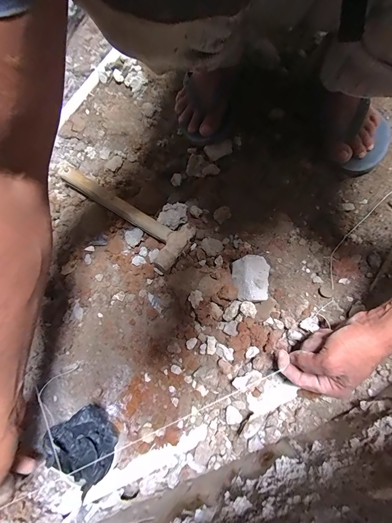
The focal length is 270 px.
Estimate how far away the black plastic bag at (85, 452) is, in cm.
38.0
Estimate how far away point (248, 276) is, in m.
0.411
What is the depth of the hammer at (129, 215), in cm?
47.2
